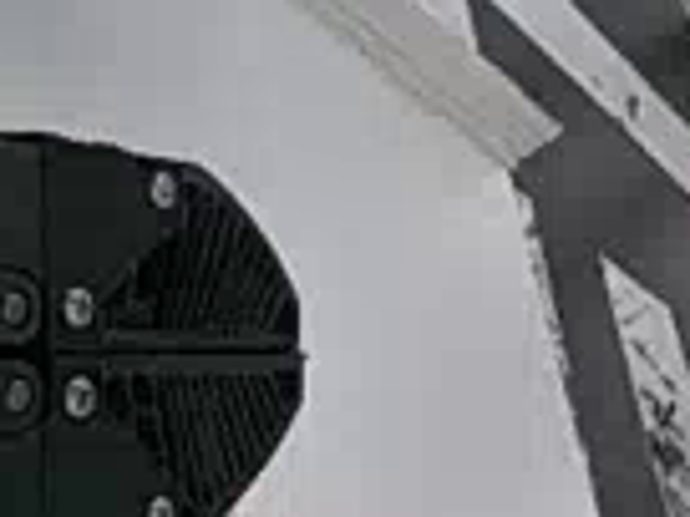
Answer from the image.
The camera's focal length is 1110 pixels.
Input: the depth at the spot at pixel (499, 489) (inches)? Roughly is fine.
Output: Around 21 inches.
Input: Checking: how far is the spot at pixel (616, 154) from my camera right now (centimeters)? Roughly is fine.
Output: That's 360 centimeters.
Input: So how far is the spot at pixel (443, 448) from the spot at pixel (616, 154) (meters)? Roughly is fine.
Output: Somewhere around 3.23 meters.
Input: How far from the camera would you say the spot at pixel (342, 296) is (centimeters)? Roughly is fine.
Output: Somewhere near 52 centimeters.
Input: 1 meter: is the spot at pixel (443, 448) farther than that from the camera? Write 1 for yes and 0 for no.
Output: 0
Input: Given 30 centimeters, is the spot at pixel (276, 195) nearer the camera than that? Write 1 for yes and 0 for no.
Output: 0
